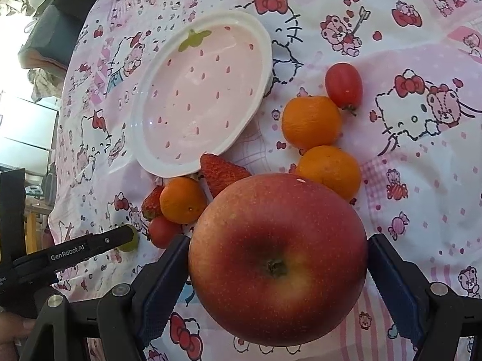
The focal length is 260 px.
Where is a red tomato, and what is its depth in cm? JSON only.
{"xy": [342, 78], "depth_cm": 17.6}
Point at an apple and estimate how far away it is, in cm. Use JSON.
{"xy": [276, 257], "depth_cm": 8.5}
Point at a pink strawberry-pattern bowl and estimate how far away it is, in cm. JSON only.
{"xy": [207, 80], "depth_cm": 27.5}
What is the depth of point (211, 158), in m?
0.199
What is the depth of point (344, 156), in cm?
16.2
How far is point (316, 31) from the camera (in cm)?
22.0
